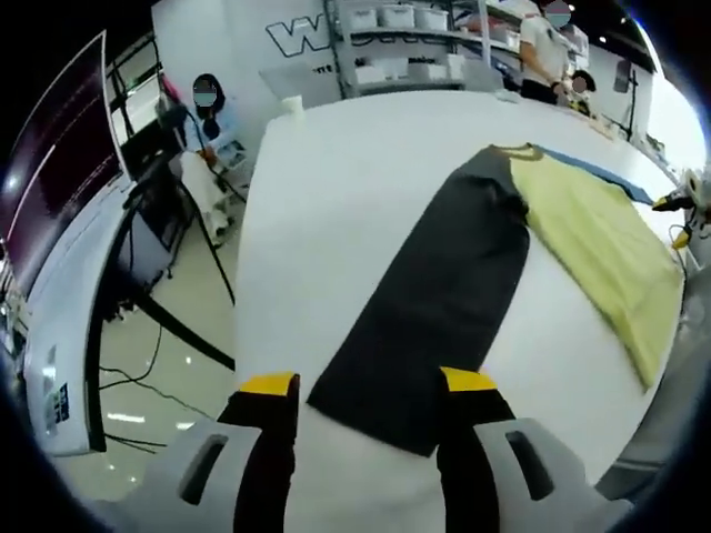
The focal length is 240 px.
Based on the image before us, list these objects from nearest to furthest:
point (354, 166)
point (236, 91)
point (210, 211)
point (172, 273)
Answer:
1. point (354, 166)
2. point (210, 211)
3. point (172, 273)
4. point (236, 91)

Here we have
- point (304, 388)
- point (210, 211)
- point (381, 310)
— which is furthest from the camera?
point (210, 211)

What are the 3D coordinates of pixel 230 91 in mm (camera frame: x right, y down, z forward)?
(-1295, -1746, 1609)

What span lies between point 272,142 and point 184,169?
1139mm

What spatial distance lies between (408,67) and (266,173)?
2555 mm

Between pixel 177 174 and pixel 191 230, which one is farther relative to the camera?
pixel 191 230

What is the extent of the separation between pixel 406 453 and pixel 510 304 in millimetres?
139

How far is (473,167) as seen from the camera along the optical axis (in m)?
0.306

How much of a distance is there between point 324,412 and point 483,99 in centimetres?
116.3

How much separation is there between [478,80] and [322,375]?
8.282ft

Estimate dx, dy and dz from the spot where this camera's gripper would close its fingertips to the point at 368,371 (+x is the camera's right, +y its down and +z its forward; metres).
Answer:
(0.008, 0.021, 0.026)

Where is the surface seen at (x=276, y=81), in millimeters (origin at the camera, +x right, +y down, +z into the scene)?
(-855, -1879, 1747)

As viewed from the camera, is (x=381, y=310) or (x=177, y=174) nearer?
(x=381, y=310)

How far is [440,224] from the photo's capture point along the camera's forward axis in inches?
9.10

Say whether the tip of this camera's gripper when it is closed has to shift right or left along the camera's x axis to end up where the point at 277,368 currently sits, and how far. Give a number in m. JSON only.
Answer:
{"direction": "left", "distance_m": 0.061}

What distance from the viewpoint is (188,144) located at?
1.229 metres

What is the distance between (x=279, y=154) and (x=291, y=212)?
0.823 ft

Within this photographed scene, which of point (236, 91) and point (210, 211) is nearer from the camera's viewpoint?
point (210, 211)

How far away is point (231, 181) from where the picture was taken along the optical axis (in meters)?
1.810

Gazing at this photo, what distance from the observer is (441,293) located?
0.182 m

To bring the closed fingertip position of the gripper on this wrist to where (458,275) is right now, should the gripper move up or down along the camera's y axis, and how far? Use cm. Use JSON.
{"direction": "up", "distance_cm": 4.2}

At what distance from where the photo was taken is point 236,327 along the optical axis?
0.190 meters

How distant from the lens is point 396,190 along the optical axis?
0.287 m

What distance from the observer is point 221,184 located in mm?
1538

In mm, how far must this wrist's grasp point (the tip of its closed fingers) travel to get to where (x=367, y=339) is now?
43

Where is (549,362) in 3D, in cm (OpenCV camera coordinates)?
(14.5, 7.4, 12.6)

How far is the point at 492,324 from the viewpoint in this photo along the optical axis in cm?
15.7
